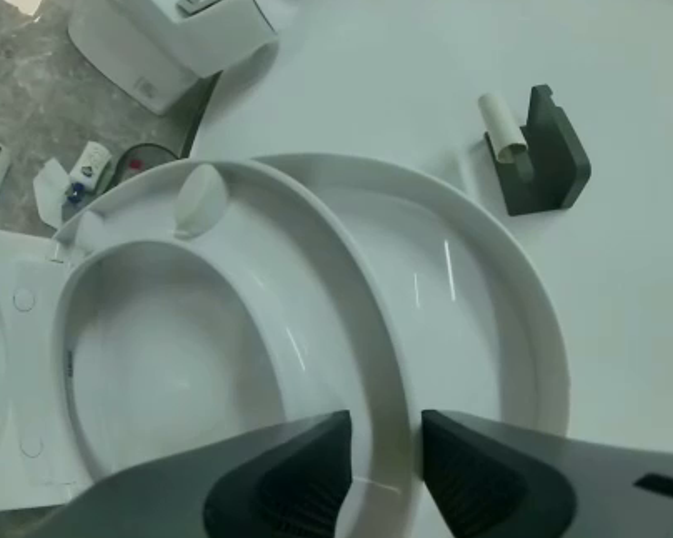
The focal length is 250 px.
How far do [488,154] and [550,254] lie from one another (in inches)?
8.05

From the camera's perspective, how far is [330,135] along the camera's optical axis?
1.835 feet

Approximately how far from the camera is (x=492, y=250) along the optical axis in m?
0.150

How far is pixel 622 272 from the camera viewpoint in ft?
0.728

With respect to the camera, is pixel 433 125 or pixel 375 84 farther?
pixel 375 84

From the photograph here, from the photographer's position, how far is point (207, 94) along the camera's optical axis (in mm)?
1080

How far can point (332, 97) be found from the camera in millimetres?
603

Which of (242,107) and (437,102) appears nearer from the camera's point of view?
(437,102)

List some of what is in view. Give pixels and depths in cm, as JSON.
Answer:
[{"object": "lid", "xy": [482, 295], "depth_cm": 16.0}]

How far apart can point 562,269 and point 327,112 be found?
2.012ft

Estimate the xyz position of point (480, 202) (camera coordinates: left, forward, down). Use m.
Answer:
(-0.226, 0.357, -0.112)

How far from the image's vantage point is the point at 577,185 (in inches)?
9.18

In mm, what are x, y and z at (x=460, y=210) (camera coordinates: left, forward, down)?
(-82, 155, -41)

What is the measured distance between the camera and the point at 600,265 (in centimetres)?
24.2

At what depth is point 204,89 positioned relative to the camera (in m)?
1.086

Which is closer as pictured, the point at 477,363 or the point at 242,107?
the point at 477,363

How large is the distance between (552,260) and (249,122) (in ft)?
2.937

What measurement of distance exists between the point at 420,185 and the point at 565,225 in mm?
304
